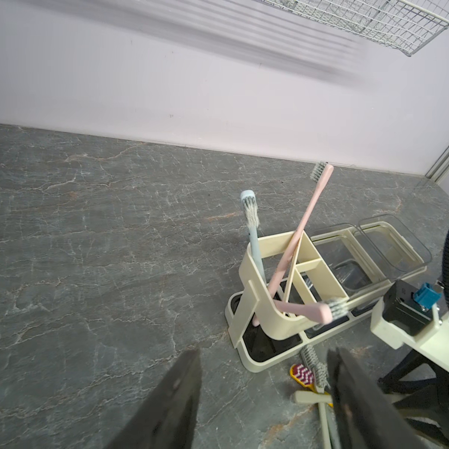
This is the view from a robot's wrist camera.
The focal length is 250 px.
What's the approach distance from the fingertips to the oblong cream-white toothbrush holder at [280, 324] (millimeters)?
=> 82
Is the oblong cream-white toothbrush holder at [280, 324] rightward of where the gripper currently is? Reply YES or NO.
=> YES
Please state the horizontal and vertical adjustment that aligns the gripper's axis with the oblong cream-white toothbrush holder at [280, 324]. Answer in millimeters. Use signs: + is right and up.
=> (16, -71)
